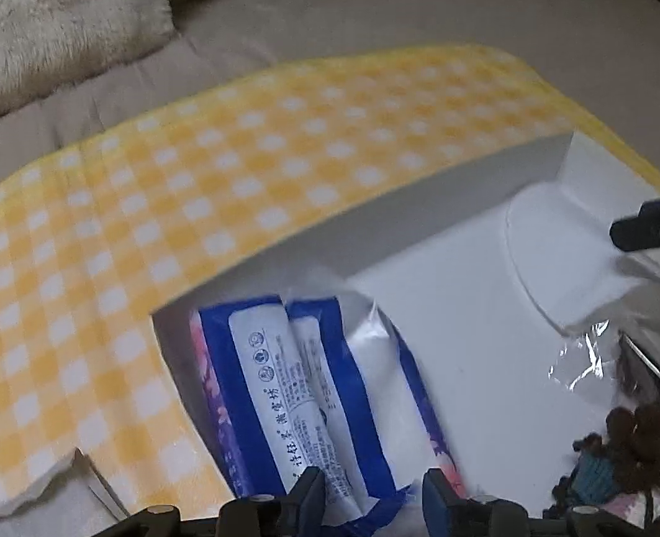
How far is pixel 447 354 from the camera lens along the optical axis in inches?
9.40

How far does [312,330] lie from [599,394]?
0.17 m

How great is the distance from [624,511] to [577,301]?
137 millimetres

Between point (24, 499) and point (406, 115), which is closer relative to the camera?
point (24, 499)

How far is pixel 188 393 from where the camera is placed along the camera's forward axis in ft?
0.59

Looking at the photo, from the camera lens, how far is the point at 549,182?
0.33 meters

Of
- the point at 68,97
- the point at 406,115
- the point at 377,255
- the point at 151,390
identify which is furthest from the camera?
the point at 68,97

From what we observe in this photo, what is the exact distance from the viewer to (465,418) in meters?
0.21

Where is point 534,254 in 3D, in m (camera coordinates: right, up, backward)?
(0.133, 0.013, -0.286)

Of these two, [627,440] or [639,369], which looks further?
[639,369]

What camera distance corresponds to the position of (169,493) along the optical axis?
19.5 cm

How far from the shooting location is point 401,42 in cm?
51.0

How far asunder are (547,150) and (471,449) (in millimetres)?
229

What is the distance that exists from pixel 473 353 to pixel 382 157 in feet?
0.59

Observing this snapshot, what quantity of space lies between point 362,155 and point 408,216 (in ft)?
0.33

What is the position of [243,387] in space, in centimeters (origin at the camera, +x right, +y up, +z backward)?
(-3.3, -4.4, -16.9)

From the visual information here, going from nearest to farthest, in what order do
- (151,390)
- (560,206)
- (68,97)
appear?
(151,390) < (560,206) < (68,97)

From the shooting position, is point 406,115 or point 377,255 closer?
point 377,255

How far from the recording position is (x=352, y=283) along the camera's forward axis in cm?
26.9

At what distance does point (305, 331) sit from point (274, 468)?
0.207ft

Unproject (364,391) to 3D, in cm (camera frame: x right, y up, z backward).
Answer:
(1.4, -5.1, -18.7)

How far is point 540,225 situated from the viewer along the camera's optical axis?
12.00 inches

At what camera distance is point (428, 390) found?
22.5 centimetres
